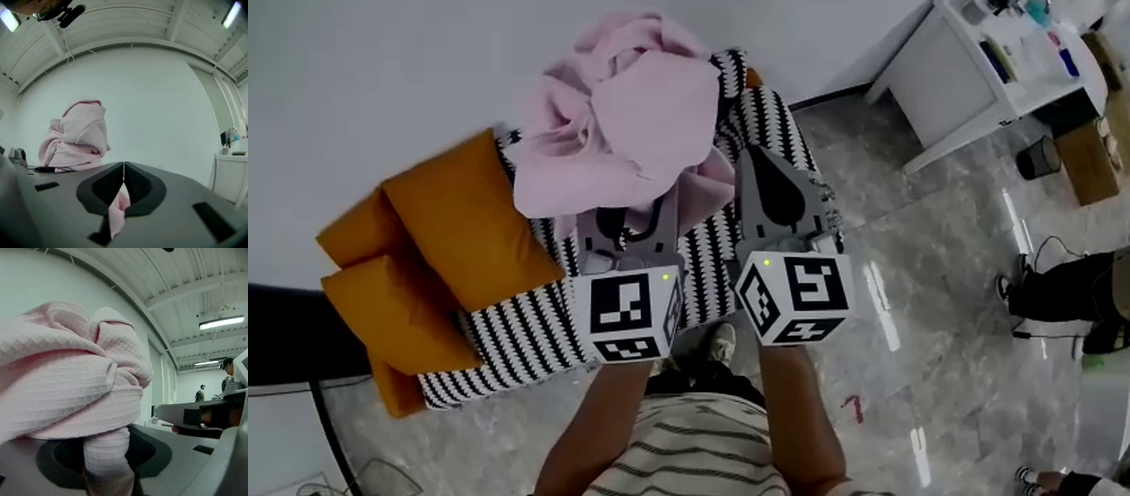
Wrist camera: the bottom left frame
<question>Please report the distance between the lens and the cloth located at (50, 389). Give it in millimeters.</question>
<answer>The camera is 46 mm from the cloth located at (50, 389).</answer>
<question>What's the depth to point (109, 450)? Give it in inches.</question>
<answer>Roughly 2.1 in.</answer>
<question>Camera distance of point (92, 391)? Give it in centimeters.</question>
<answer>Approximately 6.1 cm.</answer>
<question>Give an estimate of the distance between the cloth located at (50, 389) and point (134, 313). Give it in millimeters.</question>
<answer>My estimate is 1753 mm.</answer>
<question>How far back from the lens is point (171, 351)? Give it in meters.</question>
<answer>Close to 3.156 m.</answer>
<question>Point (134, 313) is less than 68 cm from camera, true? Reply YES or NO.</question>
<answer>NO.</answer>
